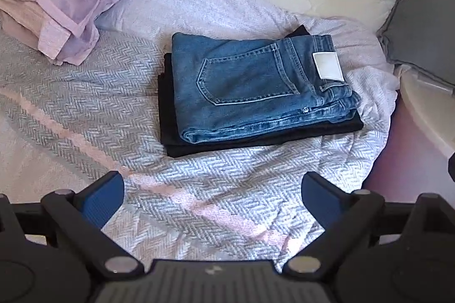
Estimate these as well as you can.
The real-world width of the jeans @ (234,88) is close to 264 mm.
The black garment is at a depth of 517 mm.
